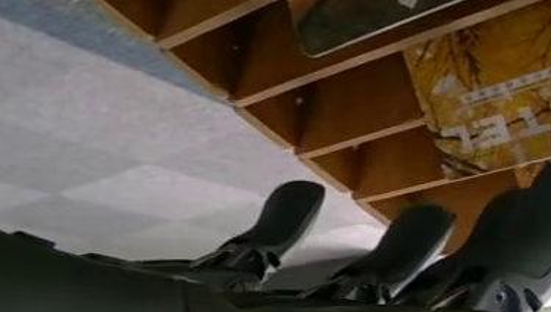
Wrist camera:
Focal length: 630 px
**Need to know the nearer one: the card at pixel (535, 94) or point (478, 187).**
the card at pixel (535, 94)

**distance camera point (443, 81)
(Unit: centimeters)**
15.9 centimeters

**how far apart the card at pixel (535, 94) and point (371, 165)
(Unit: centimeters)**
6.7 centimeters

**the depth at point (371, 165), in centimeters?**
20.1 centimeters

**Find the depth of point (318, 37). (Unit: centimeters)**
13.8 centimeters

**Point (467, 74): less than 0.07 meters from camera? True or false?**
false

